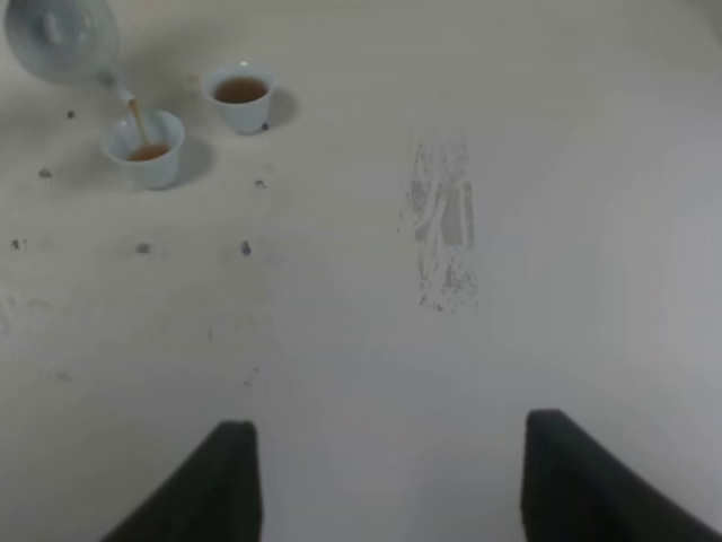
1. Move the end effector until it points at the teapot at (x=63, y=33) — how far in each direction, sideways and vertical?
7.8 in to the left, then 1.9 in up.
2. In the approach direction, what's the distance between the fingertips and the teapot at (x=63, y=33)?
15.0 in.
